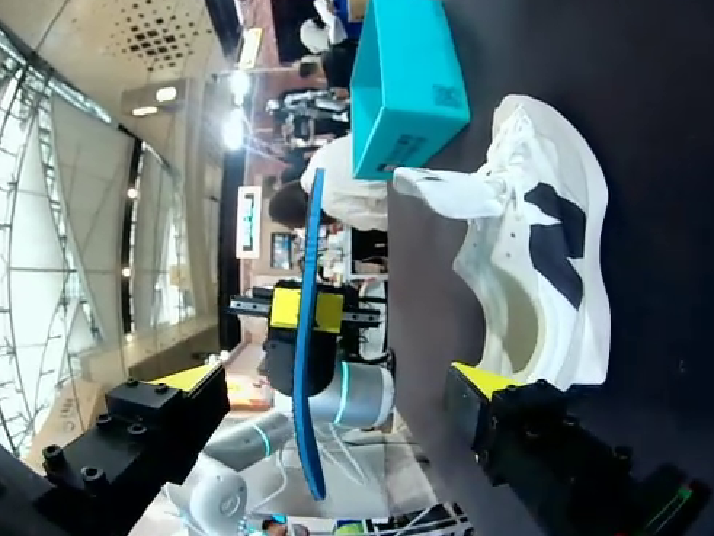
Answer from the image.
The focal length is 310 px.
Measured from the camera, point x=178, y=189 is 5.6 meters away.
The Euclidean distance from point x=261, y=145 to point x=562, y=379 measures 6.5 meters.
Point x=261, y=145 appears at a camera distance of 5.8 meters.
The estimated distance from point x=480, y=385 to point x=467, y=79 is 0.5 meters.
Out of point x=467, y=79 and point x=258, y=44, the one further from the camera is point x=258, y=44.
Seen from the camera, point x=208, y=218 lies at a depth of 6.1 meters.
